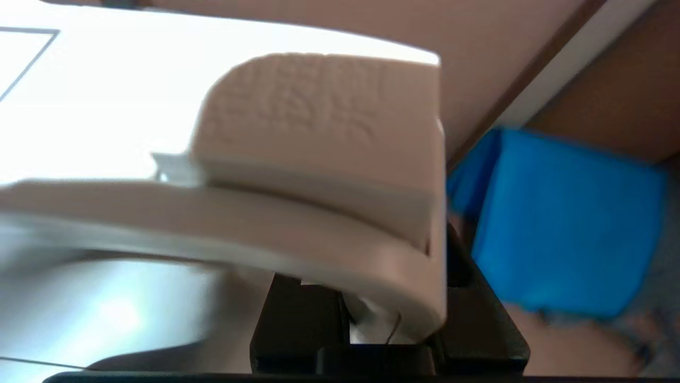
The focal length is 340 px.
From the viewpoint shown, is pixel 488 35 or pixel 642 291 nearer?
pixel 488 35

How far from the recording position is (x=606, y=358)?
51.8 cm

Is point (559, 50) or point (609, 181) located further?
point (609, 181)

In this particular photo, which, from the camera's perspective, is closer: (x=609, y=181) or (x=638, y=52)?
(x=638, y=52)

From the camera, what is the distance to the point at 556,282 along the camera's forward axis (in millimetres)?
502

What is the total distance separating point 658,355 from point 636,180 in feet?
0.89

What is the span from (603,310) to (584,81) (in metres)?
0.34

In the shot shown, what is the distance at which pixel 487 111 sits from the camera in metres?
0.56

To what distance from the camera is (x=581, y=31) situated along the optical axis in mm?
411

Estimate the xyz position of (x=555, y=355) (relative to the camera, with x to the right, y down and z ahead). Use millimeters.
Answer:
(326, 249, 515)

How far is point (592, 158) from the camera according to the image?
0.52m

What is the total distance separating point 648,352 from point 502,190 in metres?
0.36

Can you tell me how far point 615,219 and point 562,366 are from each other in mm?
239

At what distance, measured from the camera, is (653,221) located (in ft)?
1.76

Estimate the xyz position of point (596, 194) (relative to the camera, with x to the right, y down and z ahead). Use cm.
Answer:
(38.6, 0.3, 51.4)

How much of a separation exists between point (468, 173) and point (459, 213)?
83 mm

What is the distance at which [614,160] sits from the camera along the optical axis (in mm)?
537

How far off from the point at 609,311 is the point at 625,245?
0.10m

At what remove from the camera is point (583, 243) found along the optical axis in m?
0.51

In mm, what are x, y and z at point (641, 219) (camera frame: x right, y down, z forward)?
(471, 43, 531)

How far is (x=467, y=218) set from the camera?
58.6 cm
